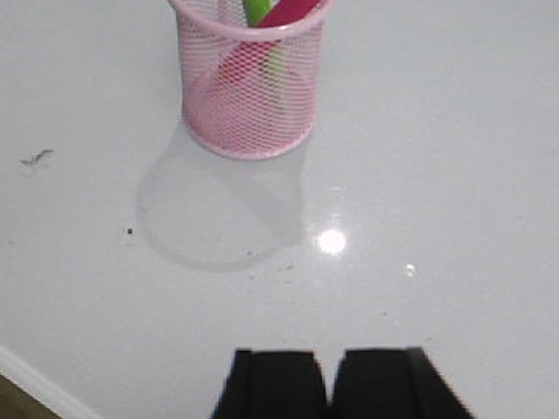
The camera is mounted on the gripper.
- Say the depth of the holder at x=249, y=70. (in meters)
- Roughly 0.38 m
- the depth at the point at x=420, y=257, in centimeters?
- Roughly 41 cm
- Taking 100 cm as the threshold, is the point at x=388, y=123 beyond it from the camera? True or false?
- False
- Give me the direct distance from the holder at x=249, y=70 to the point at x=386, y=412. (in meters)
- Roughly 0.30 m
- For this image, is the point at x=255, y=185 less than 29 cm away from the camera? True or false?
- False
